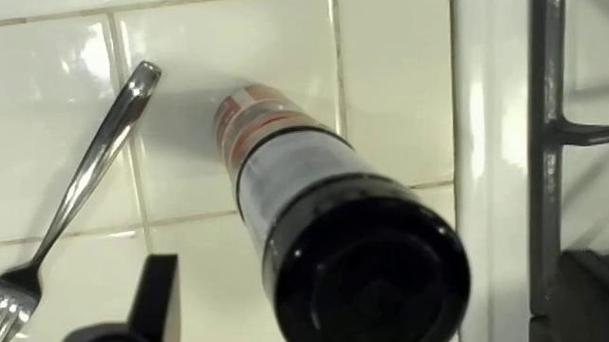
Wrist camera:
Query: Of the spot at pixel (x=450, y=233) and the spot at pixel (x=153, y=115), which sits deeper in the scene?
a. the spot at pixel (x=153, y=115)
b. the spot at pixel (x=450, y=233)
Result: a
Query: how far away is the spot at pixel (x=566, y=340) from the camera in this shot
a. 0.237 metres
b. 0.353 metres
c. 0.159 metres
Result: c
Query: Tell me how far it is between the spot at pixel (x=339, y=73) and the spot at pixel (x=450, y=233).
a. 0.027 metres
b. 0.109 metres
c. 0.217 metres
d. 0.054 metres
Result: c
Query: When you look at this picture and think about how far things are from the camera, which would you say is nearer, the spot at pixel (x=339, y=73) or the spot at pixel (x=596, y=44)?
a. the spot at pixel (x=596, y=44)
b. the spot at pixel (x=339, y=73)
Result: b
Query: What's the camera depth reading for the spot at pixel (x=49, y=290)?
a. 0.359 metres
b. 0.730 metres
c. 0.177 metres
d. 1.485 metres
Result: a
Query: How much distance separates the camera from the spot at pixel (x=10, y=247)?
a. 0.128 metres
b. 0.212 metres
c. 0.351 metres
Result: c
